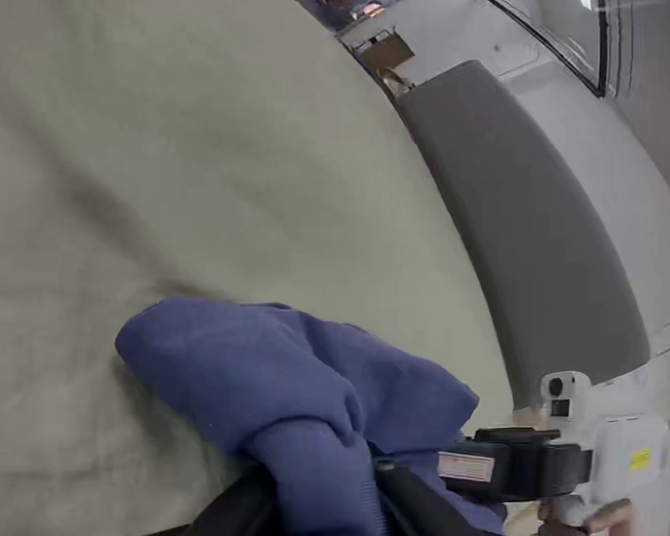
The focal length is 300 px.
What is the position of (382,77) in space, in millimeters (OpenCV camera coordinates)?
(746, -3010, 4126)

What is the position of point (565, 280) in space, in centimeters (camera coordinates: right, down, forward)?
(71.8, 1.3, 76.4)

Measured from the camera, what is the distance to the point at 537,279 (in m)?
0.820

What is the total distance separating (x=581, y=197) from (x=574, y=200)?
0.107ft

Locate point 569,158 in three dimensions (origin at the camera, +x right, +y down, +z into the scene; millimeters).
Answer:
(5248, -2695, 5239)

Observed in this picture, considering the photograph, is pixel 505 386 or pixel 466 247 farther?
pixel 466 247

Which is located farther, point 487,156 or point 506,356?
point 487,156

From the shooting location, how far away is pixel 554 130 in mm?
5564

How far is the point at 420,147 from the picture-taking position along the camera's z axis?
1.216 meters

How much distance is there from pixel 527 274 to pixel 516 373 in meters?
0.318

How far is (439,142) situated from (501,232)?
1.597 ft

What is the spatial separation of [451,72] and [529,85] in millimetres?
7588

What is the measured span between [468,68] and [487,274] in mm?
1026

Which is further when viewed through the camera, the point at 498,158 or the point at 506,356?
the point at 498,158

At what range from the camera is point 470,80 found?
114.4 centimetres

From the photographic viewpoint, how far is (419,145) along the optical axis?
122.2 cm

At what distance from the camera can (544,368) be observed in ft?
2.403

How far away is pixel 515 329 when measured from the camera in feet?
2.702

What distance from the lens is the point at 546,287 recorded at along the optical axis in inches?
31.37

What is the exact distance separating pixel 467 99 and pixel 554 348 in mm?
1067

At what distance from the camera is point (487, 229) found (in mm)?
965
